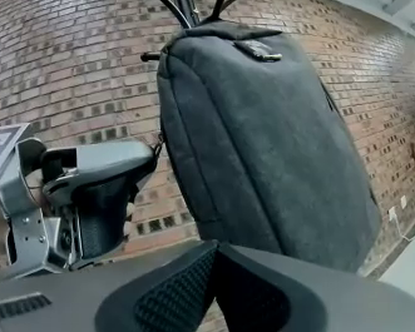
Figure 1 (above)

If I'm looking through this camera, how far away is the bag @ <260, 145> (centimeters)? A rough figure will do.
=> About 17 centimeters.
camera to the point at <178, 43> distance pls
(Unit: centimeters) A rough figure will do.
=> Close to 21 centimeters.
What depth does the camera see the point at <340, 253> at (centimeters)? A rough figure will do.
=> Approximately 17 centimeters.
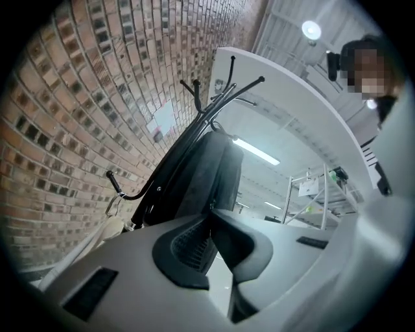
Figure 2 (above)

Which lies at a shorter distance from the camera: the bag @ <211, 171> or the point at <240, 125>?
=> The bag @ <211, 171> is the nearer one.
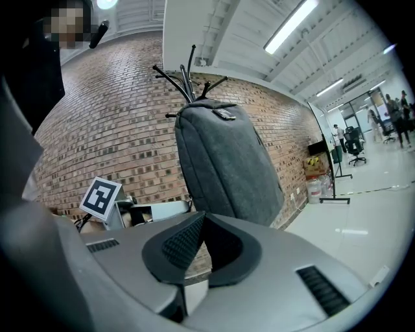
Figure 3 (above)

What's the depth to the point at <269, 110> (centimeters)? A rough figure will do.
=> About 139 centimeters from the camera.
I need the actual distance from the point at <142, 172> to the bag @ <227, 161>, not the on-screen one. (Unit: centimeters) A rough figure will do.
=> 77 centimeters or so.
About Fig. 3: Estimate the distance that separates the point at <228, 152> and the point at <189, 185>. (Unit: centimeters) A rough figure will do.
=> About 10 centimeters.
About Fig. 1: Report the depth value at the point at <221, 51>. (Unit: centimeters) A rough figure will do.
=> Estimated at 20 centimeters.
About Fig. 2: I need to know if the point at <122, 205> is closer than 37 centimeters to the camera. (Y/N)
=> N
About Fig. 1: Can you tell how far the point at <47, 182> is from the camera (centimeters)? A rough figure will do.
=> I'd estimate 14 centimeters.
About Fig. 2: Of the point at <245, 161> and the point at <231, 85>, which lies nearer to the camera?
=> The point at <231, 85> is nearer.
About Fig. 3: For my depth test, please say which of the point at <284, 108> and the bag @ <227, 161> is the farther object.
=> The point at <284, 108> is the more distant one.
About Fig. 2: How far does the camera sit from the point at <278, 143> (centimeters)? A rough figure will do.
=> Estimated at 188 centimeters.
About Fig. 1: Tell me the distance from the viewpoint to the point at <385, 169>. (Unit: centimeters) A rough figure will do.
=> About 117 centimeters.
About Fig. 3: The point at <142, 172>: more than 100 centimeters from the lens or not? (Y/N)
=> N
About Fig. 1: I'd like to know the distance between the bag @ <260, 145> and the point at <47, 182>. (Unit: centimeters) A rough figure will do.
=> Close to 19 centimeters.
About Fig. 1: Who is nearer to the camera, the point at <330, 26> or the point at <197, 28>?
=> I'd say the point at <197, 28>.
